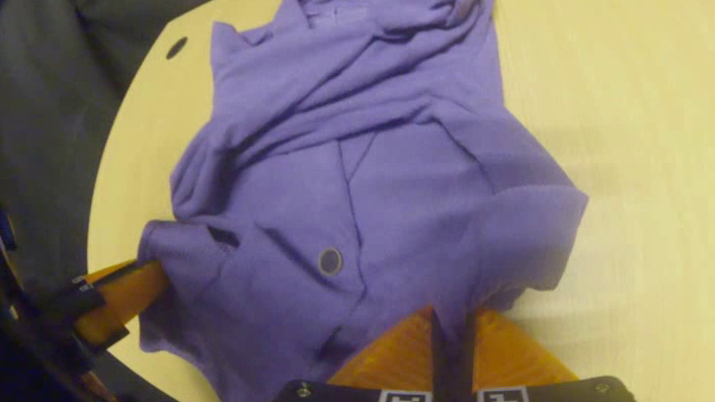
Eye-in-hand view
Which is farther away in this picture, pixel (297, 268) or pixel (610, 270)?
pixel (297, 268)
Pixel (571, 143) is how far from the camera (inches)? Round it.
I'd estimate 8in.
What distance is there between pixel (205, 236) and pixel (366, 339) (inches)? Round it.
Best guess: 6in.
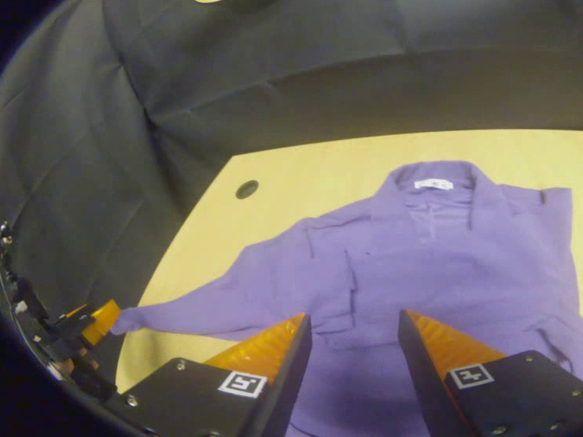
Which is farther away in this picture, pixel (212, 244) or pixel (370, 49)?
pixel (212, 244)
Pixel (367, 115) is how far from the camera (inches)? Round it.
I'd estimate 18in.
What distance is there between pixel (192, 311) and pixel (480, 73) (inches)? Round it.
Best guess: 25in.
